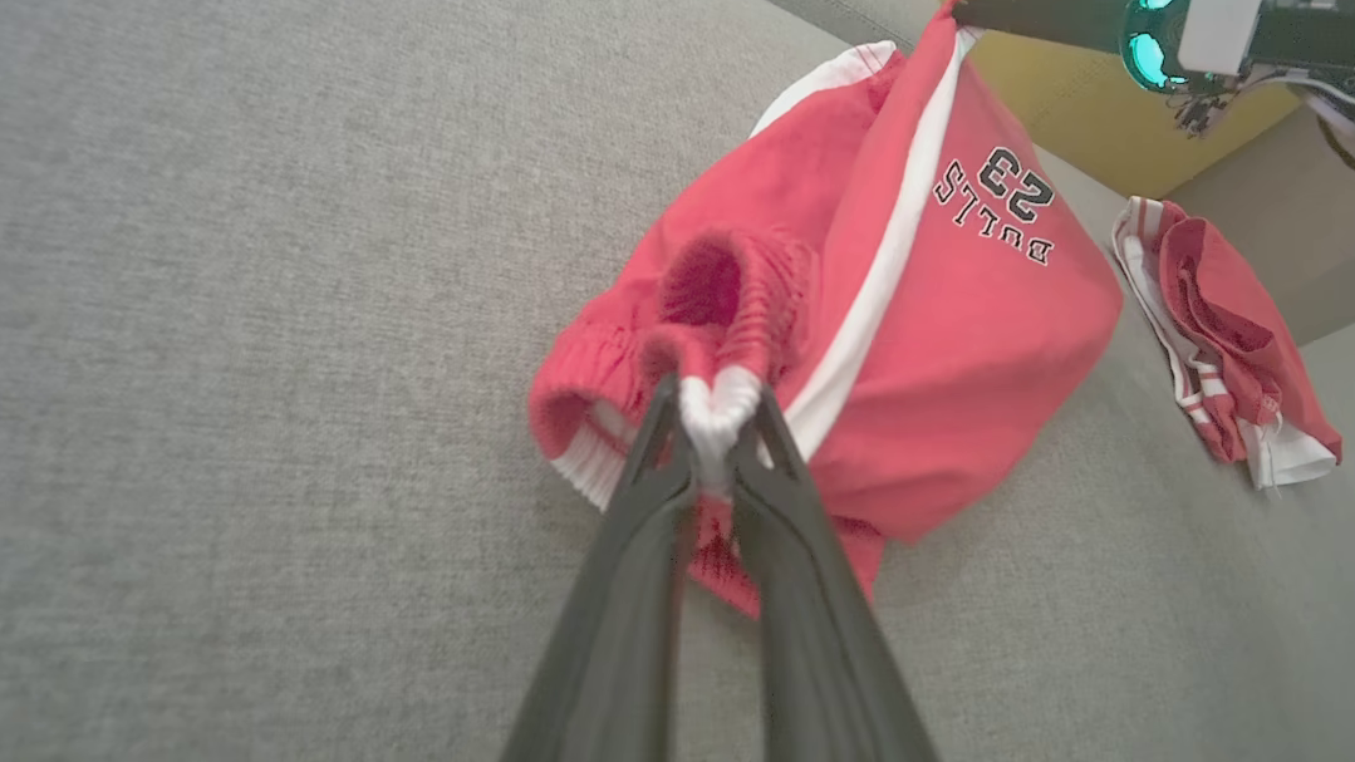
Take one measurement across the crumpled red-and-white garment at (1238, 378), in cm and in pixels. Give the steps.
True size ≈ 20.3 cm
Endpoints: (1149, 198), (1290, 483)
Apparent size = √((1290 - 1149)² + (483 - 198)²) = 318 px
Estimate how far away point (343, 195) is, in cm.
14.6
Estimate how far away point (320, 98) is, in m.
0.157
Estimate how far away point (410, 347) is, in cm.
13.7
